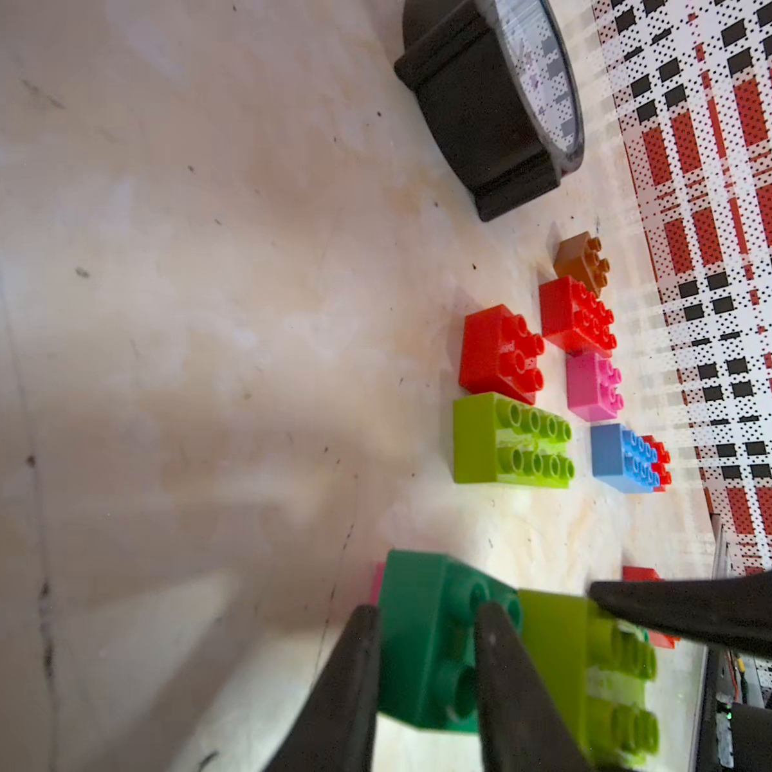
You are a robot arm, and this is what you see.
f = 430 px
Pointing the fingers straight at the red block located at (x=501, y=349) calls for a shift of 3.2 cm to the right and 2.0 cm up.
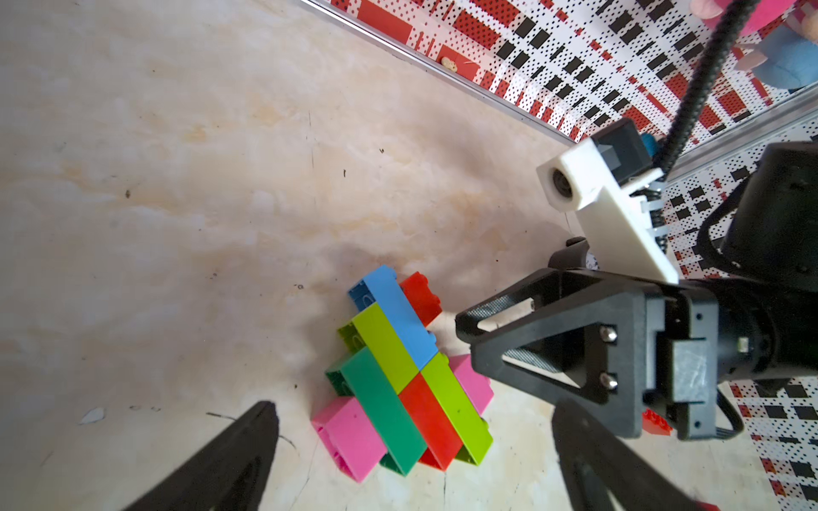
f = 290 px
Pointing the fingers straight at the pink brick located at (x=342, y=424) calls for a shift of 3.5 cm to the left and 4.9 cm down.
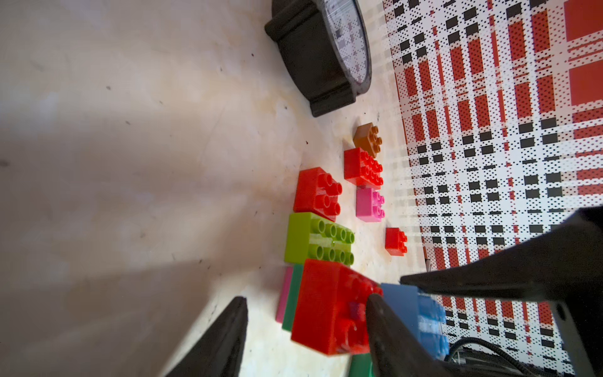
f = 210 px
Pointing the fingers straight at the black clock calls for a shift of 0.9 cm to the right and 11.2 cm up.
